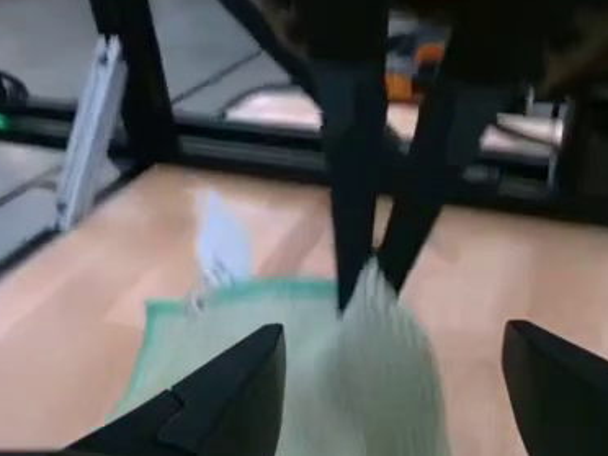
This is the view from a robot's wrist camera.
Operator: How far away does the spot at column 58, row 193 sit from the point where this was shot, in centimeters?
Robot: 41.0 cm
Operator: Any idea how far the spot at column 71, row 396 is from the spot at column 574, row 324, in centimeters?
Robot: 26.5 cm
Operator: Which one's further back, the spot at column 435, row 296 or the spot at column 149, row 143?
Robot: The spot at column 149, row 143
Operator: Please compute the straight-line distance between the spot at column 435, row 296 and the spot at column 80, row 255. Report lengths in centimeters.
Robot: 23.9 cm
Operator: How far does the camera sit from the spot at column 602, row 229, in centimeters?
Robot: 34.6 cm
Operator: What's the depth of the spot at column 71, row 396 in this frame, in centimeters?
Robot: 26.6 cm
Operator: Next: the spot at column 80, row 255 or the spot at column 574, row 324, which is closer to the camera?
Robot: The spot at column 574, row 324
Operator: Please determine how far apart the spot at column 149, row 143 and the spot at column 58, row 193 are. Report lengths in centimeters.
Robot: 8.9 cm
